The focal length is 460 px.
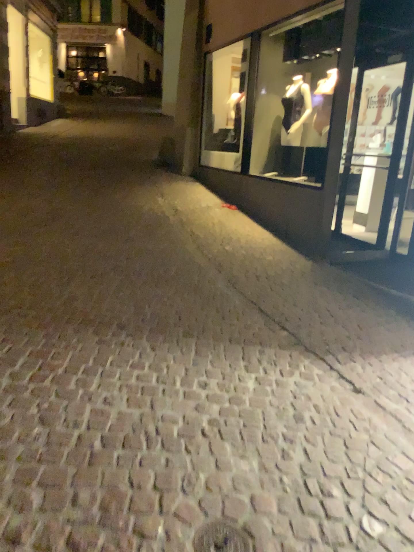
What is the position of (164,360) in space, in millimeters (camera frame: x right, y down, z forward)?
(-242, 515, 2602)

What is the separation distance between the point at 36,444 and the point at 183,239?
3.23m

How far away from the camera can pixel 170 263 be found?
4.11 metres

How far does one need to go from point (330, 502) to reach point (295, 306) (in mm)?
1941

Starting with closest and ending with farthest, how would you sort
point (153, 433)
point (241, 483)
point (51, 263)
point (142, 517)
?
point (142, 517) → point (241, 483) → point (153, 433) → point (51, 263)

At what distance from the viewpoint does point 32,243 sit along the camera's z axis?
401cm

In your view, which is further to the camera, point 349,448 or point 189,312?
point 189,312

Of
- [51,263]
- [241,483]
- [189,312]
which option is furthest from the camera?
[51,263]

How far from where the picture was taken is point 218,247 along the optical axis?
4.72 m

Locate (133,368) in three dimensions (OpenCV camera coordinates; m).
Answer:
(-0.39, 0.53, 2.46)

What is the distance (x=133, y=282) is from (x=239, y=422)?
169cm

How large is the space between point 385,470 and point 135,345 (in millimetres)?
1461

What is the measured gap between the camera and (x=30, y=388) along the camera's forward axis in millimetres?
2143

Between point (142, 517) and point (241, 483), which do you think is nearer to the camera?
point (142, 517)

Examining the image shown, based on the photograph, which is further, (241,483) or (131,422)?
(131,422)

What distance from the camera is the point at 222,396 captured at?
7.73 feet

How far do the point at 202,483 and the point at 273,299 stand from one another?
2.06 meters

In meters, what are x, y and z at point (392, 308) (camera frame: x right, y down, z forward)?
(1.52, 0.31, 3.71)

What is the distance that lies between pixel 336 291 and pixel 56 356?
247cm

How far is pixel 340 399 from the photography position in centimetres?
252

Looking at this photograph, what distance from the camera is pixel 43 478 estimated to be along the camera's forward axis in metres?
1.66

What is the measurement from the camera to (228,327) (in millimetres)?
3123

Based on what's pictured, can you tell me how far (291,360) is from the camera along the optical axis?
9.38ft
